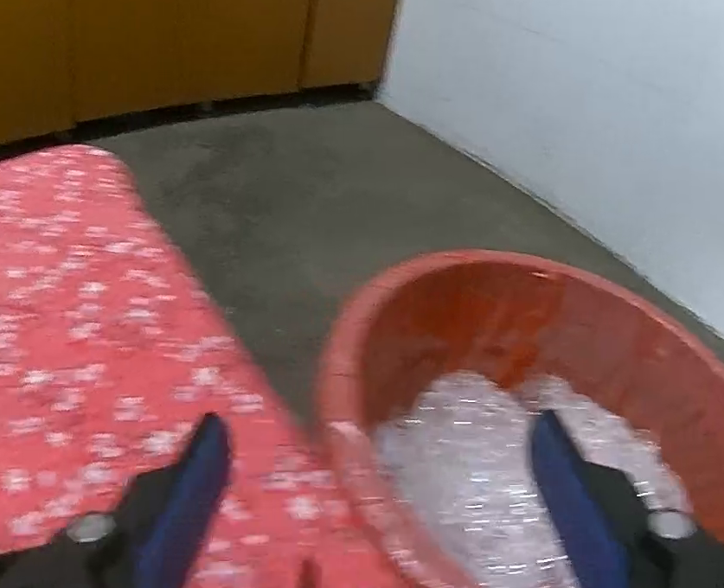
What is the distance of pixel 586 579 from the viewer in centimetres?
7.7

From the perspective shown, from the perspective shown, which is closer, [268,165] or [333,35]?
[268,165]

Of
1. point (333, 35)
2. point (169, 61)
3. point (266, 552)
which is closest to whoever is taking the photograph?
point (266, 552)

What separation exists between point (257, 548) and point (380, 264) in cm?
103.6

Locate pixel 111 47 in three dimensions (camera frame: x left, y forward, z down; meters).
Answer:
(0.733, 1.297, -0.708)

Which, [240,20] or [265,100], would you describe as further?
[265,100]

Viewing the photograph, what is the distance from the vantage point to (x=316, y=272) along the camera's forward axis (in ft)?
3.747

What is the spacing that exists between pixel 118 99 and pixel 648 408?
5.201 feet

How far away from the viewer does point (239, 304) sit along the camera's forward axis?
1.024 m

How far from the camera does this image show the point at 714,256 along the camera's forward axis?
3.718ft

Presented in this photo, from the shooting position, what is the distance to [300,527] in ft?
0.604

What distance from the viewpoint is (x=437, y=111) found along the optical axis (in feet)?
5.888

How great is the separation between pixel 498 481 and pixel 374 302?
122 mm

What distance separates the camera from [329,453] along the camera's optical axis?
0.211m

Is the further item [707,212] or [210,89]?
[210,89]

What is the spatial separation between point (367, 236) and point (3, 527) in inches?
45.53

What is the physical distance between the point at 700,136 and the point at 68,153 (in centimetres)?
130.8

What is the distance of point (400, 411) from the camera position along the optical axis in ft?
1.057

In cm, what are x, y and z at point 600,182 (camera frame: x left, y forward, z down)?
(-66.8, 136.3, -31.5)

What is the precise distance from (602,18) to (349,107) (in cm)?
102.1

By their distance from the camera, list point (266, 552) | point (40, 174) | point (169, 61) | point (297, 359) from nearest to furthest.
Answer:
point (266, 552), point (40, 174), point (297, 359), point (169, 61)

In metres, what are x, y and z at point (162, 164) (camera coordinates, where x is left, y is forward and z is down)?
(0.566, 1.397, -0.363)

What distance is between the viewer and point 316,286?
1.102m
